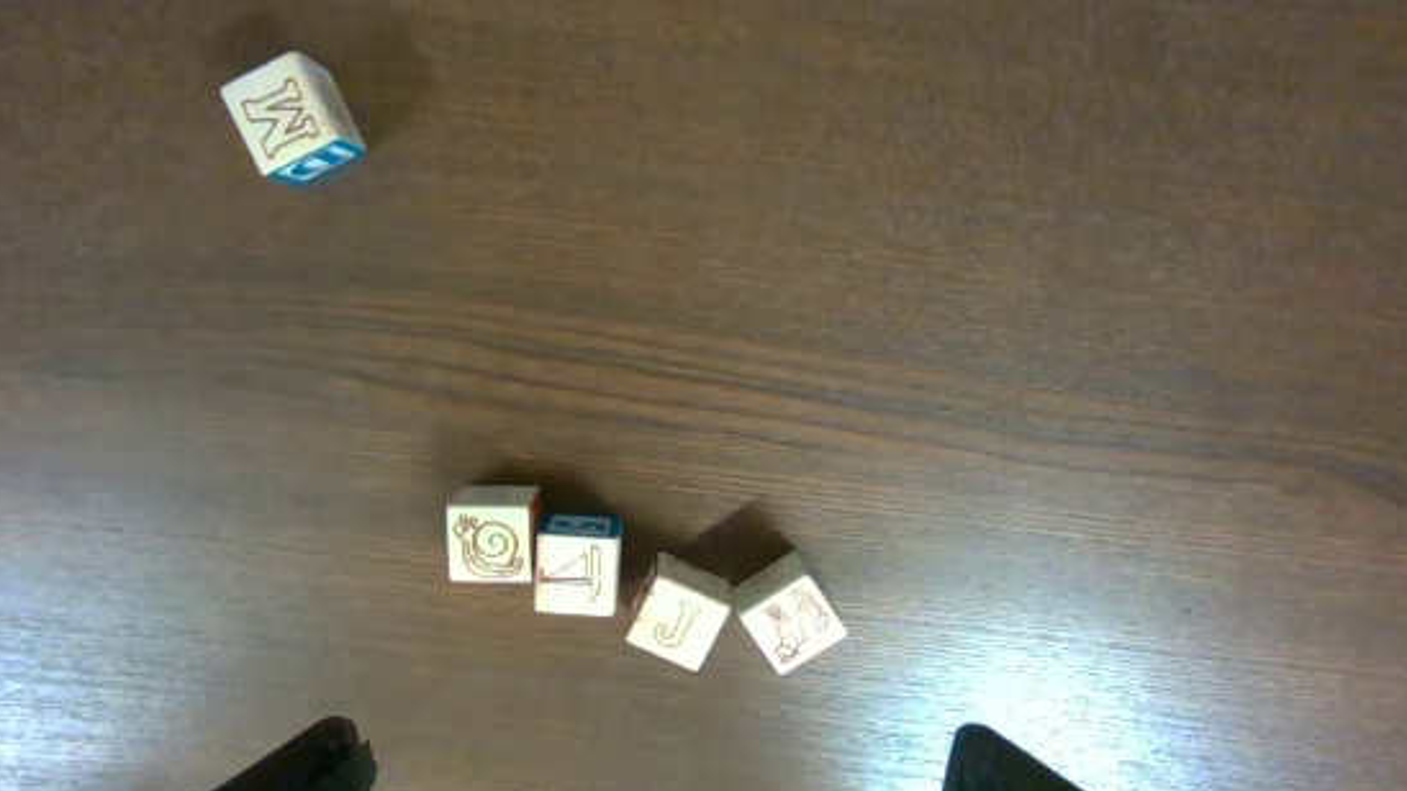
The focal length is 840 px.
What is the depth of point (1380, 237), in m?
0.307
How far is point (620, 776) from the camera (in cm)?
35.6
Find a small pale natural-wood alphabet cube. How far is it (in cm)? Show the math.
Location: (684, 602)
Edges: (659, 657), (698, 570)
Size in pixels = sqrt((698 - 659)^2 + (657 - 570)^2) = 95 px
Real size ≈ 3.5 cm
Distance from the camera = focal length * real size / size in pixels = 840 * 3.5 / 95 = 30.9 cm
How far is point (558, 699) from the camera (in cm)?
34.9
